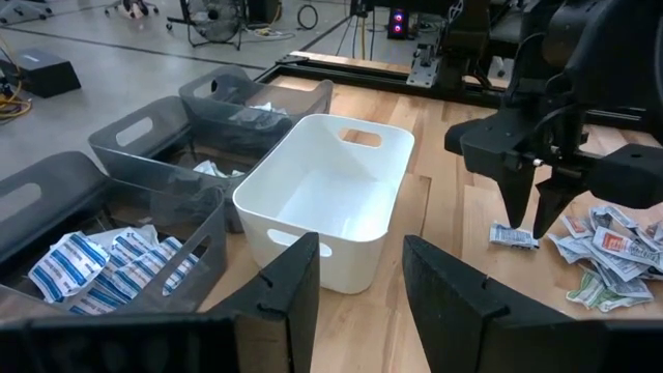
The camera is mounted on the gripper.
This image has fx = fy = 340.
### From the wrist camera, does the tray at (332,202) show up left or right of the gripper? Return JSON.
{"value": "left"}

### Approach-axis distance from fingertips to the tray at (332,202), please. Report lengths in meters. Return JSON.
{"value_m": 0.28}

